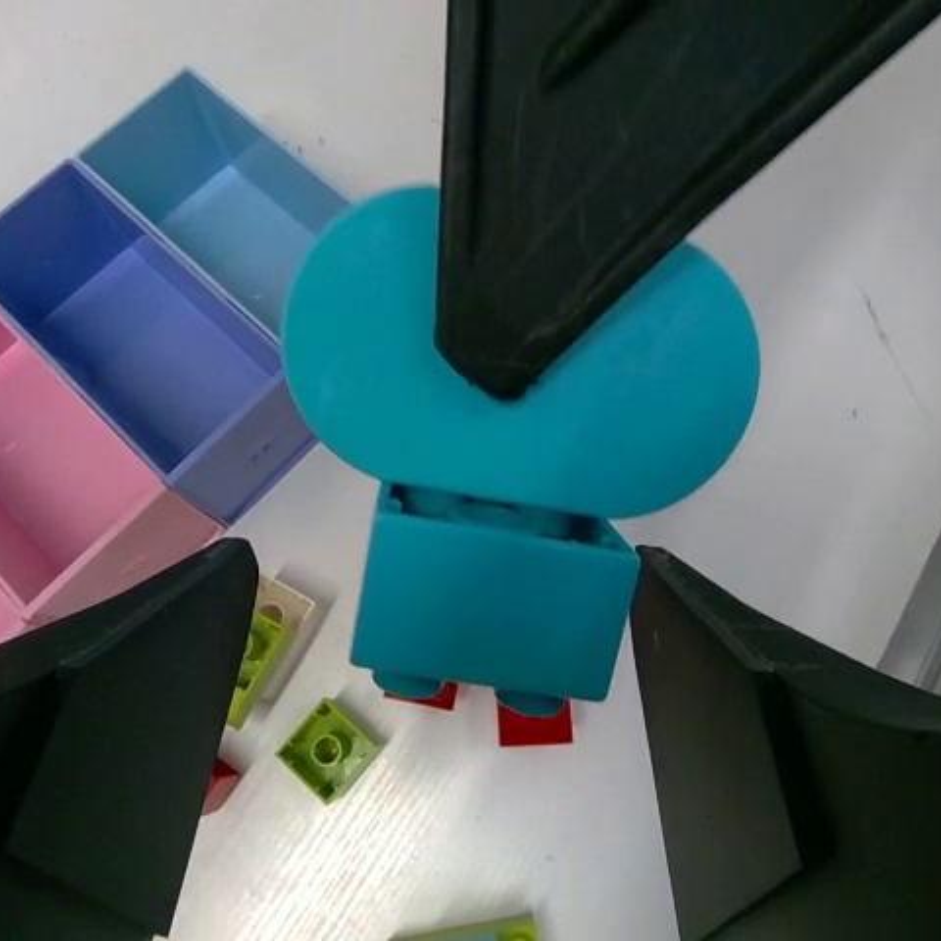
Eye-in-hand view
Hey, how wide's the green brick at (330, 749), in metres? 0.033 m
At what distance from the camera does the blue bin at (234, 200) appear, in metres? 0.438 m
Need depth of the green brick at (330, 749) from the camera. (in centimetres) 33.6 cm
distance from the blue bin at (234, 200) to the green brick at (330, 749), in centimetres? 30.4 cm
